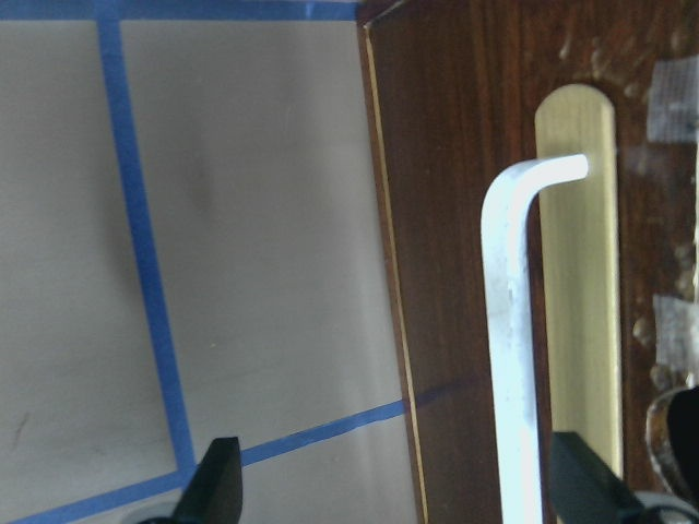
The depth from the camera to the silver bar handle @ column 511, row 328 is 6.7 inches.
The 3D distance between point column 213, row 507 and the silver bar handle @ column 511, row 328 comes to 4.2 inches.
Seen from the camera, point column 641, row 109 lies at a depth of 6.0 inches.
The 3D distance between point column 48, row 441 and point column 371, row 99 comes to 9.8 inches.
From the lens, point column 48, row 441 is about 10.1 inches away.
